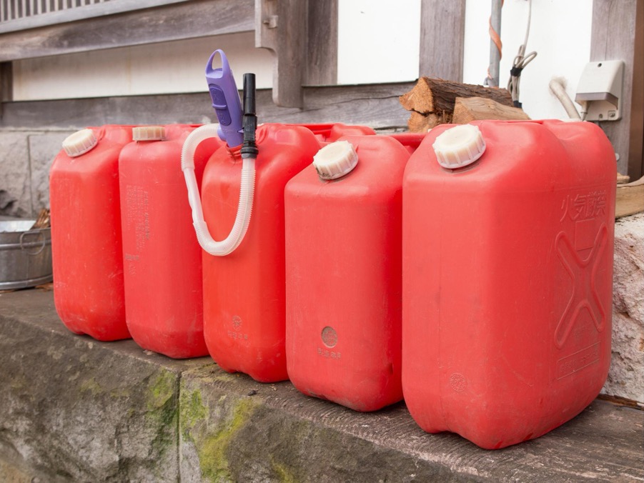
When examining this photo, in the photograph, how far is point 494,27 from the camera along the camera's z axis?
7.18 ft

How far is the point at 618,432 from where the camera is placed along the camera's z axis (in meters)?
1.29

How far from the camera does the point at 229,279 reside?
4.96 ft

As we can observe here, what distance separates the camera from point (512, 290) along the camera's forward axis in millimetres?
1113

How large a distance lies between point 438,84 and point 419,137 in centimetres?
42

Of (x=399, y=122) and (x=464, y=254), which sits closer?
(x=464, y=254)

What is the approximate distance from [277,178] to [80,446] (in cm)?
95

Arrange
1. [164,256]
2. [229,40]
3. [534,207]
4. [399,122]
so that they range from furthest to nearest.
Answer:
[229,40] → [399,122] → [164,256] → [534,207]

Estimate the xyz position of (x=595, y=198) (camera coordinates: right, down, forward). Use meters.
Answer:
(0.48, -0.08, 1.26)

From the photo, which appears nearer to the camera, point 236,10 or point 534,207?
point 534,207

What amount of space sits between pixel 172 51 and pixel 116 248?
6.22ft

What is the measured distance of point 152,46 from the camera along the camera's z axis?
3.61 m

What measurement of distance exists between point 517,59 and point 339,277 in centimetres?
120

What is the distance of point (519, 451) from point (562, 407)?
12cm

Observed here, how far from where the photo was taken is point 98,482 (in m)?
1.82

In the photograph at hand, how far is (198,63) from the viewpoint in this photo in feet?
11.1

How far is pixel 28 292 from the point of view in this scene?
2686mm

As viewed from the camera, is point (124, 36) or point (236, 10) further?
point (124, 36)

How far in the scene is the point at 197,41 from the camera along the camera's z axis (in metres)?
3.35

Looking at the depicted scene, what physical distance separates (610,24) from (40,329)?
1867mm

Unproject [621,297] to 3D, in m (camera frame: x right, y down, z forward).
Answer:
(0.62, 0.12, 1.48)

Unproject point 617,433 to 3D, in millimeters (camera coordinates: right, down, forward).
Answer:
(530, 345, 1284)

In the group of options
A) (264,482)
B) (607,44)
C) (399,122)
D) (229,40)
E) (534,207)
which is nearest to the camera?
(534,207)
